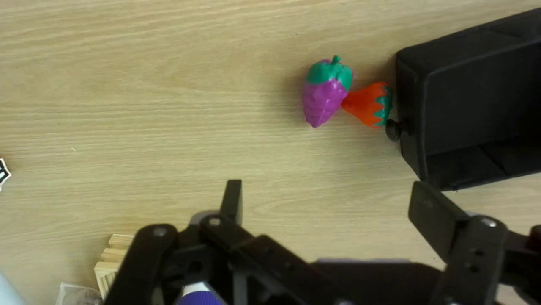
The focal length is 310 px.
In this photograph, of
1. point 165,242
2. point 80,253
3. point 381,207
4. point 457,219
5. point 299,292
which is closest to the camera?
point 299,292

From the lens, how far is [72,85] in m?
0.33

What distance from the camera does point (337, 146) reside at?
37.5cm

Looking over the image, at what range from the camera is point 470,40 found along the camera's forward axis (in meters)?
0.28

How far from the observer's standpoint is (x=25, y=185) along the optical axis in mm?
406

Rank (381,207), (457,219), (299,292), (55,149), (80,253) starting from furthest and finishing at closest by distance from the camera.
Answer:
1. (80,253)
2. (381,207)
3. (55,149)
4. (457,219)
5. (299,292)

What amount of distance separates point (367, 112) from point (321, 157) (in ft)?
0.32

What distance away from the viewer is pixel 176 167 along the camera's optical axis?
39.2cm

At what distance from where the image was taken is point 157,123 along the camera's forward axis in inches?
14.07

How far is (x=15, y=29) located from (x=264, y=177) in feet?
0.99

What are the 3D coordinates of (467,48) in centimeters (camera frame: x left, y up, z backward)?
(-17.2, 9.2, -27.1)

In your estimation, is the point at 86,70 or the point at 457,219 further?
the point at 86,70

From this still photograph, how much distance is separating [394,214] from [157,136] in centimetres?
33.3

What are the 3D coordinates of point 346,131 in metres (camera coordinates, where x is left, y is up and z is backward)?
(-0.089, 0.027, -0.363)

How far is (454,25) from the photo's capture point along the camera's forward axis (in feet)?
0.98

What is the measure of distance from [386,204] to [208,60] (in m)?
0.30

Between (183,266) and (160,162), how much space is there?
298 mm

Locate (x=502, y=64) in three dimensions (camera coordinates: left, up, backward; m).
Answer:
(-0.236, 0.091, -0.316)

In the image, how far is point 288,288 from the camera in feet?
0.25

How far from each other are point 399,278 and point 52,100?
0.39m

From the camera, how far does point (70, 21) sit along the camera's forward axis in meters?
0.30

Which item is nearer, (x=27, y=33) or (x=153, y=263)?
(x=153, y=263)

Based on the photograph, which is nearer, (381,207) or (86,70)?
(86,70)
